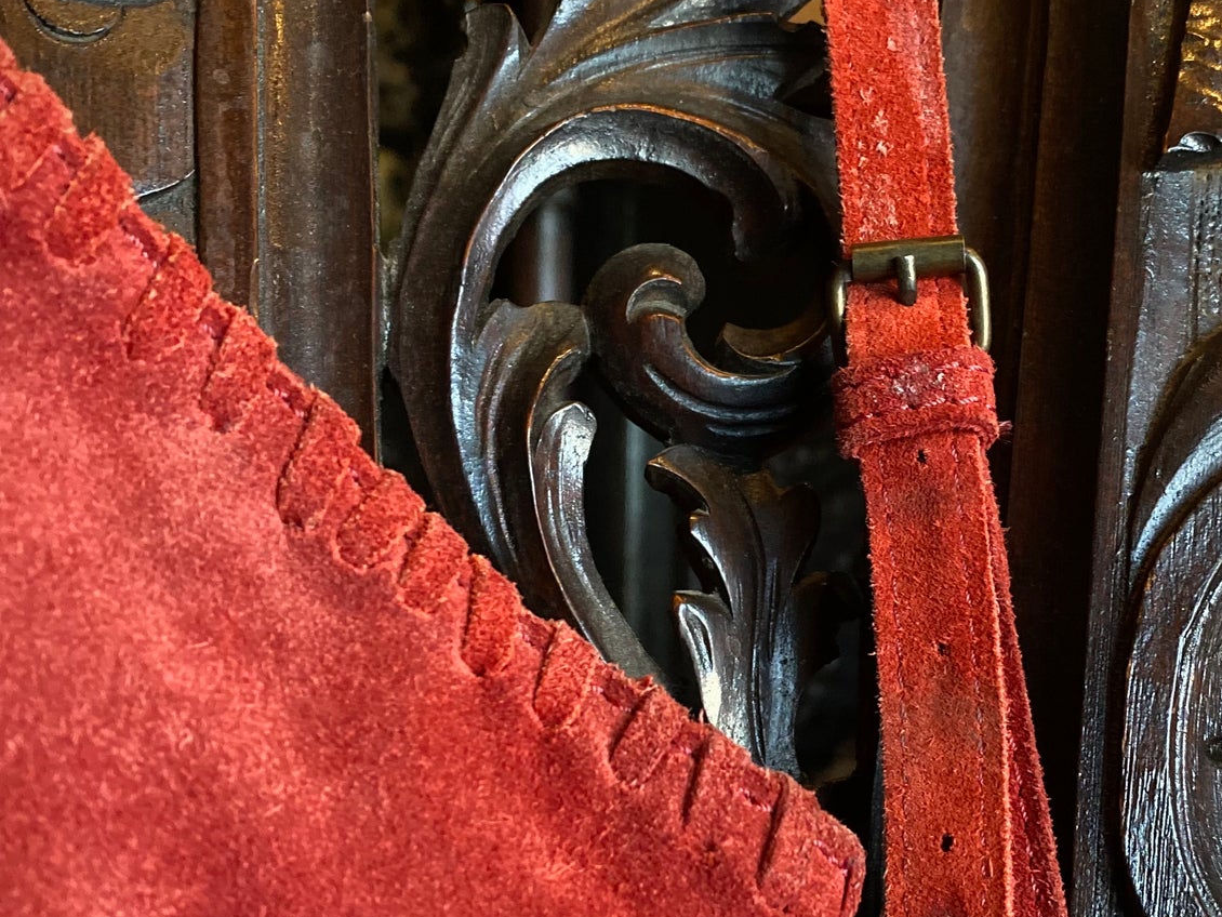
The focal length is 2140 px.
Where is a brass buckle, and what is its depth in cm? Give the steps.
Location: (908, 274)
Edge pixels: (836, 269), (986, 284)
Apparent size = √((986 - 836)² + (284 - 269)²) = 151 px
Actual size ≈ 2.9 cm
Distance from the camera = focal length · actual size / apparent size = 2140 · 2.9 / 151 = 41.1 cm
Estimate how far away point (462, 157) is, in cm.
43.9
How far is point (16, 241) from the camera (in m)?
0.33
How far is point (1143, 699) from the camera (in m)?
0.42
